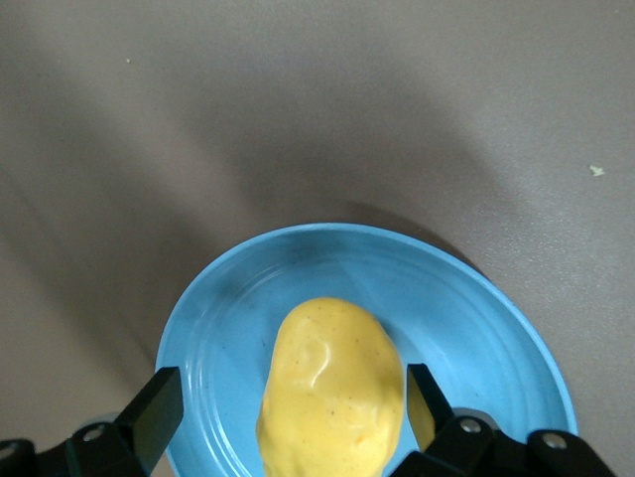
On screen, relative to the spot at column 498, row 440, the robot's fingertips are higher.
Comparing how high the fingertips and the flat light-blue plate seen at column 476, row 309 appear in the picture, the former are lower.
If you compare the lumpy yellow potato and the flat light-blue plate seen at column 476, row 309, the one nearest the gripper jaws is the lumpy yellow potato.
